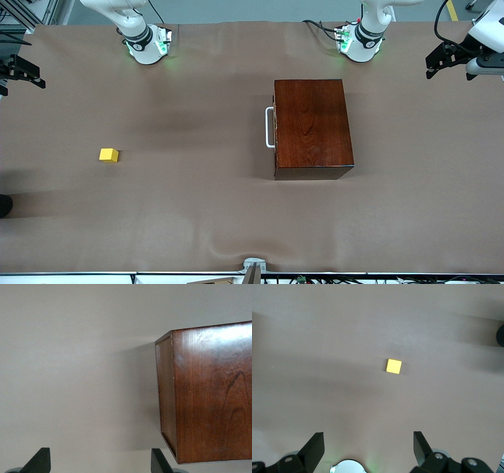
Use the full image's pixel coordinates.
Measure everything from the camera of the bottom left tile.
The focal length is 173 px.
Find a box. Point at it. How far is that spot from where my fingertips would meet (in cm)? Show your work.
Where the fingertips would meet: pixel (100, 457), depth ≈ 16.4 cm
Box: pixel (211, 390), depth ≈ 41.7 cm
Ahead = object depth - fingertip depth = 41.7 - 16.4 = 25.3 cm
Right of the fingertips ≈ 25.5 cm
Down from the fingertips ≈ -6.6 cm
Distance = √(ahead² + right² + down²) = √(25.3² + 25.5² + (-6.6)²) = 36.5 cm
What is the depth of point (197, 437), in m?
0.437
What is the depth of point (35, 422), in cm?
68.7
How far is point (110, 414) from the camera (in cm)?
66.2
